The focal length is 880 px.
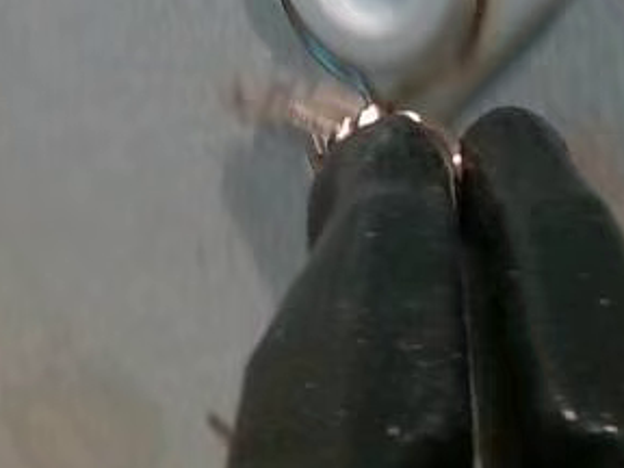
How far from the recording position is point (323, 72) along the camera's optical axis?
0.135 m

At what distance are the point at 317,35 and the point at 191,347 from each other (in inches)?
3.38

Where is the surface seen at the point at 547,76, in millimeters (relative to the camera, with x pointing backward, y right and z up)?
(-112, 31, 20)

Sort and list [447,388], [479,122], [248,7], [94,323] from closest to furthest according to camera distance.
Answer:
1. [447,388]
2. [479,122]
3. [248,7]
4. [94,323]

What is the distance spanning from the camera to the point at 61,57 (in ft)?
0.599

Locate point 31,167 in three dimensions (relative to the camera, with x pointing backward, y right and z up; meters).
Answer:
(-0.207, -0.063, 0.015)

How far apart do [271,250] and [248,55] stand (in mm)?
36

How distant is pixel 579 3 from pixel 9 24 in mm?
132

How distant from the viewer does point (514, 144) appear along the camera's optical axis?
0.342 feet

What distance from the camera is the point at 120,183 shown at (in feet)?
0.606

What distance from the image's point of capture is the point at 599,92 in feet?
0.355

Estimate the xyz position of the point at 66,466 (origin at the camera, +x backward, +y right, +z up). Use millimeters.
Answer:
(-248, -64, -61)

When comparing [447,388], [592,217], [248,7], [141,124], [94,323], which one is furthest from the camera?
[94,323]

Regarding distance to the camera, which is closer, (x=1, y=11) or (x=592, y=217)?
(x=592, y=217)

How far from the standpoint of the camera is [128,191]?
184 mm

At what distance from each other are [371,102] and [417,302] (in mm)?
67

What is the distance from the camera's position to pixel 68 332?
222 millimetres

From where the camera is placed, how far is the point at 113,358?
0.212 metres

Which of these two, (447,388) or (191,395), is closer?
(447,388)

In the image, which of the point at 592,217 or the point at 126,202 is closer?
the point at 592,217

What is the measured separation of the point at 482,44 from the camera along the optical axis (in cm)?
11.3

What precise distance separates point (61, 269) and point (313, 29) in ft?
0.369

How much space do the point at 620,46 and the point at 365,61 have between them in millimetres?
35
